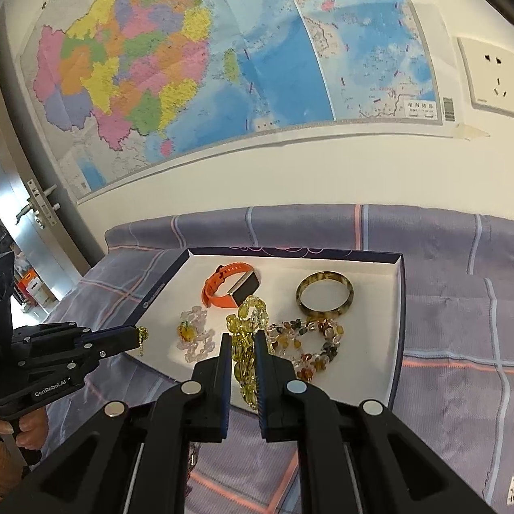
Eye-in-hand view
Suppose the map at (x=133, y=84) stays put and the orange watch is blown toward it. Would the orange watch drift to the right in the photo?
no
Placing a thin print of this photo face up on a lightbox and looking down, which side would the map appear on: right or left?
left
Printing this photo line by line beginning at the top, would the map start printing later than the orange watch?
no
